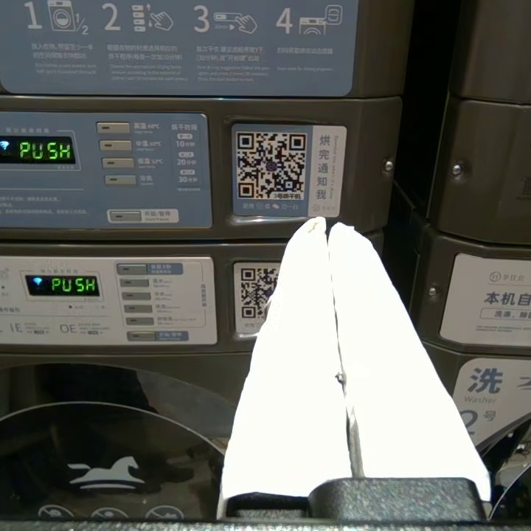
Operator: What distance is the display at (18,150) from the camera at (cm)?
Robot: The display at (18,150) appears at a camera distance of 41.3 cm.
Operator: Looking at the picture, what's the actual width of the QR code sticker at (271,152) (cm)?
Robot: The QR code sticker at (271,152) is approximately 6.3 cm in width.
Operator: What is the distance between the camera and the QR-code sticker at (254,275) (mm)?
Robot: The z-distance from the camera to the QR-code sticker at (254,275) is 488 mm.
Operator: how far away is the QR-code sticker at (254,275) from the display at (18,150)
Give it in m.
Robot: The straight-line distance between the display at (18,150) and the QR-code sticker at (254,275) is 0.237 m.
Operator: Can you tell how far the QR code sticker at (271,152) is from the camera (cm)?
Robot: The depth of the QR code sticker at (271,152) is 43.0 cm.
